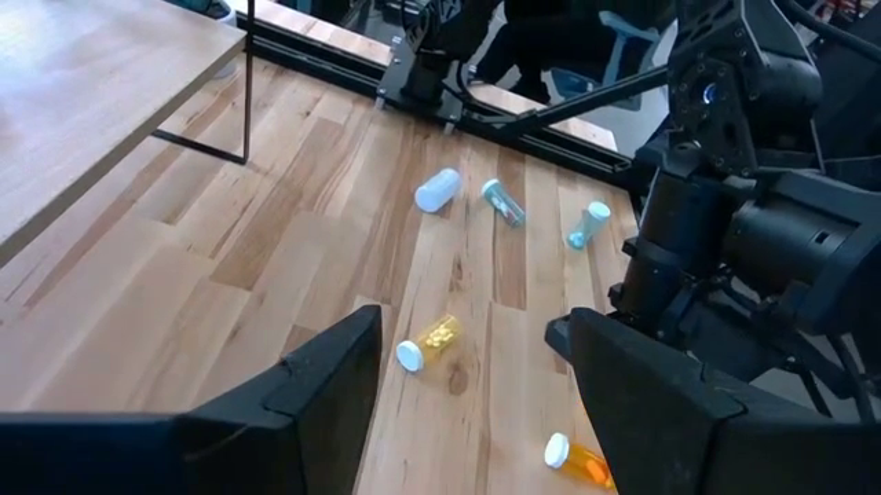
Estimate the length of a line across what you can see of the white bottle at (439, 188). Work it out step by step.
Actual size ≈ 6.4 cm
Endpoints: (419, 207), (457, 173)
Size in the image = √((457 − 419)² + (207 − 173)²) = 51 px
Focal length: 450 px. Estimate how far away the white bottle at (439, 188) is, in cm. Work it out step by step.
Depth = focal length × actual size / size in the image = 450 × 6.4 / 51 = 56.5 cm
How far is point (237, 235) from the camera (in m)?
0.422
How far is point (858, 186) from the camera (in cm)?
23.5
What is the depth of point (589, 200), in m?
0.662
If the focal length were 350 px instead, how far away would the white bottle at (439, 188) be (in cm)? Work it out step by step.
Depth = focal length × actual size / size in the image = 350 × 6.4 / 51 = 43.9 cm
